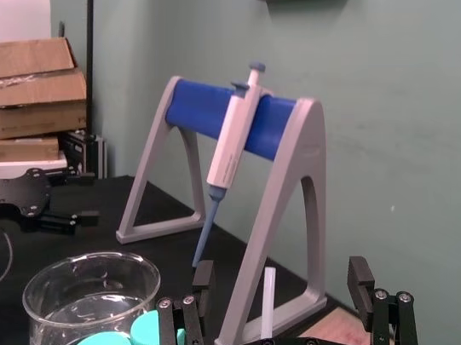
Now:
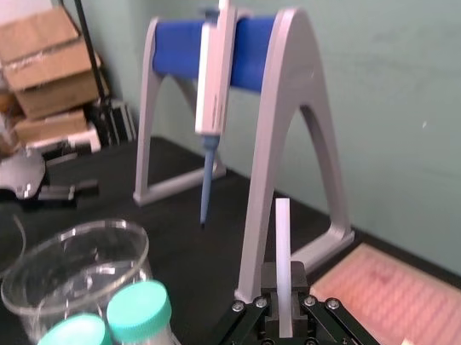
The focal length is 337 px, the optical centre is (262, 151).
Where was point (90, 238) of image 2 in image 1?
[101, 264]
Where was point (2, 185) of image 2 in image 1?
[8, 200]
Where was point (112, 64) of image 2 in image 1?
[97, 99]
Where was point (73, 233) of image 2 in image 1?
[85, 257]
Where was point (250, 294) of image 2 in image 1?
[230, 343]
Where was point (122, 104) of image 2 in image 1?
[101, 139]
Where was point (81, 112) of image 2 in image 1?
[55, 139]
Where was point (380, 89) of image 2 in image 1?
[357, 170]
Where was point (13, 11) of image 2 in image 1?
[10, 31]
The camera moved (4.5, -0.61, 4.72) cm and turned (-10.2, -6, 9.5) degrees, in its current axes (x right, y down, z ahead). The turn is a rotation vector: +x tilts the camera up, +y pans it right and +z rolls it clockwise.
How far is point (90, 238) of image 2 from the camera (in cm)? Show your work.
Same point in image 1: (101, 264)
Lens distortion: small
With the camera's turn undone = (101, 264) rotated by (10.2, 6, -9.5) degrees = (163, 217)
Parallax in x = 163 − 90 = 73 px
Pixels from centre = 163 − 262 = -99 px
Depth = (focal length × move right − pixels from centre × move ahead) / parallax = (337 × 4.5 − (-99) × 4.72) / 73 = (1516.5 − (-467.28)) / 73 = 1983.78 / 73 = 27.2 cm
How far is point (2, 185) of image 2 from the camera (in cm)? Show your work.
Same point in image 1: (8, 200)
Lens distortion: small
With the camera's turn undone = (8, 200) rotated by (10.2, 6, -9.5) degrees = (69, 174)
Parallax in x = 69 − 2 = 67 px
Pixels from centre = 69 − 262 = -193 px
Depth = (focal length × move right − pixels from centre × move ahead) / parallax = (337 × 4.5 − (-193) × 4.72) / 67 = (1516.5 − (-910.96)) / 67 = 2427.46 / 67 = 36.2 cm
